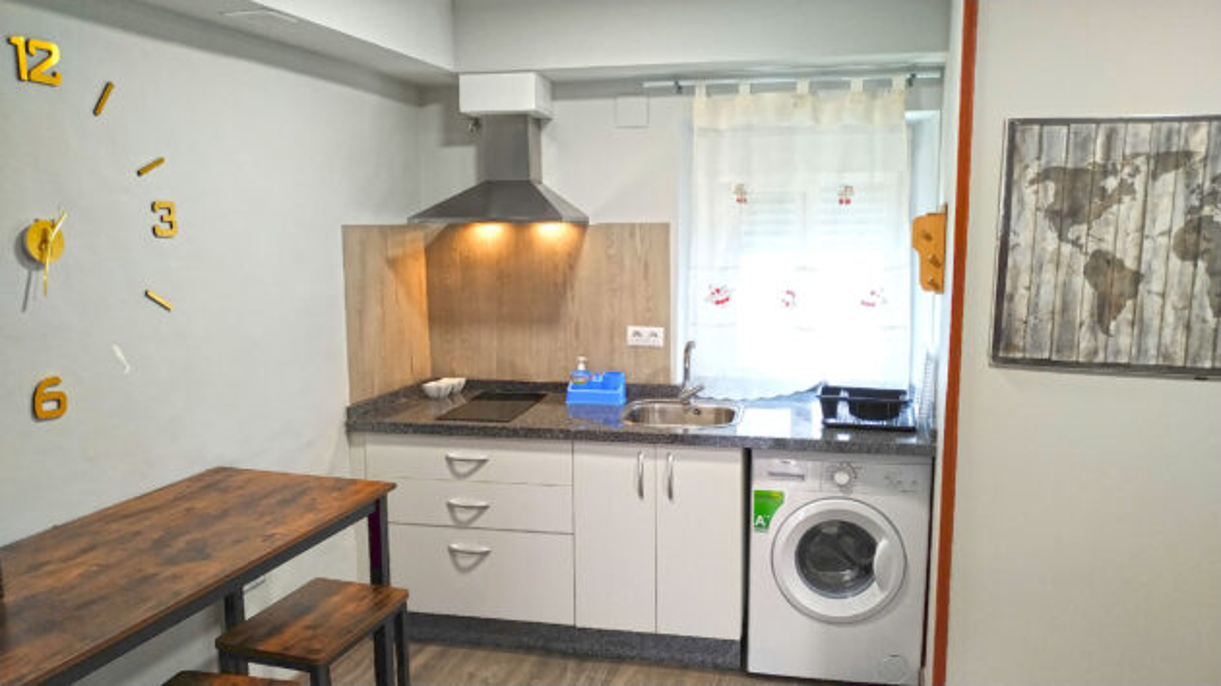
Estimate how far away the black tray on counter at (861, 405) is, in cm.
301.4
